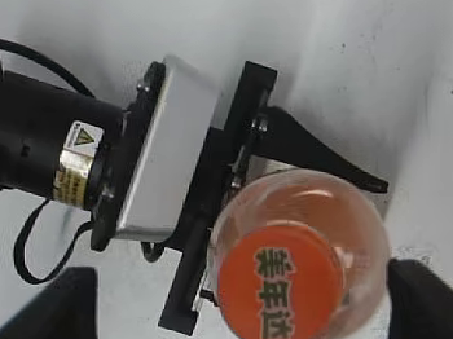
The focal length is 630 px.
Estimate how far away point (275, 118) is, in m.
0.32
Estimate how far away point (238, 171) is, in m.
0.32
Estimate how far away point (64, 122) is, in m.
0.31
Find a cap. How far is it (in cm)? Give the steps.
Pixel: (281, 273)
Edge pixels: (234, 331), (325, 241)
Apparent size = √((325 - 234)² + (331 - 241)²) = 128 px
True size ≈ 3.1 cm
Depth = focal length · true size / apparent size = 630 · 3.1 / 128 = 15.3 cm
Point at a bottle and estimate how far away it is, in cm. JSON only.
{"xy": [299, 247], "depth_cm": 15.4}
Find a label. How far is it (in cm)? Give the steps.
Pixel: (83, 140)
Edge pixels: (65, 202), (86, 125)
Apparent size = √((86 - 65)² + (202 - 125)²) = 80 px
True size ≈ 4.1 cm
Depth = focal length · true size / apparent size = 630 · 4.1 / 80 = 32.3 cm
